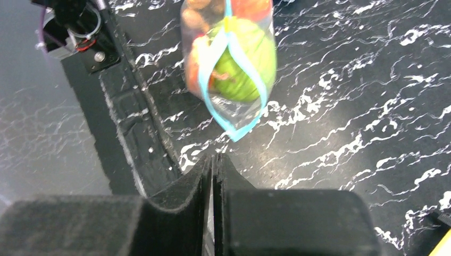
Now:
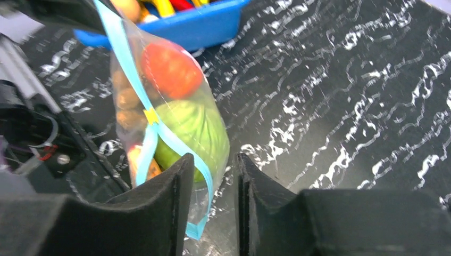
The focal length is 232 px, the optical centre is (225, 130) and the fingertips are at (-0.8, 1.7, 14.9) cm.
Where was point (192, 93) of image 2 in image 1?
[260, 18]
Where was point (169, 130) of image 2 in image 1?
[238, 43]
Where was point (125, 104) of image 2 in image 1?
[194, 3]
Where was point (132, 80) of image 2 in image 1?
out of view
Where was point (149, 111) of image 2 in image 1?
[230, 18]
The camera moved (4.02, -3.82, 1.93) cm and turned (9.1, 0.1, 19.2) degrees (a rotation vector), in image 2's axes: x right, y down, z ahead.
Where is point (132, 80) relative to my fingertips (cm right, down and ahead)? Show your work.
Same point in image 1: out of view, so can't triangulate
Depth by eye: about 18.3 cm
Right of the camera = (x - centre x) * depth / focal length = (132 - 225) * 18.3 / 232 = -7.3 cm
Down from the camera = (y - centre y) * depth / focal length = (80 - 130) * 18.3 / 232 = -3.9 cm
Offset = (right, down, depth) - fingertips = (-7.3, -3.9, 18.3) - (-0.8, 1.7, 14.9) = (-6.5, -5.6, 3.4) cm
Is that point where the fingertips would close? no
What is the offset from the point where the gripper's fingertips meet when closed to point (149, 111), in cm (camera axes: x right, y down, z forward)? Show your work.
Same point in image 1: (230, 18)
Lens distortion: small
With the camera's turn undone = (230, 18) rotated by (-9.1, -0.1, -19.2) degrees = (200, 64)
Parallax in x = 200 - 149 = 51 px
Pixels from centre = 200 - 225 = -25 px
Depth = (focal length * move right - pixels from centre * move ahead) / parallax = (232 * 4.02 - (-25) * 1.93) / 51 = (932.64 - (-48.25)) / 51 = 980.89 / 51 = 19.2 cm
Right of the camera = (x - centre x) * depth / focal length = (149 - 225) * 19.2 / 232 = -6.3 cm
Down from the camera = (y - centre y) * depth / focal length = (111 - 130) * 19.2 / 232 = -1.6 cm
Offset = (right, down, depth) - fingertips = (-6.3, -1.6, 19.2) - (-0.8, 1.7, 14.9) = (-5.5, -3.3, 4.3) cm
Is that point where the fingertips would close? no
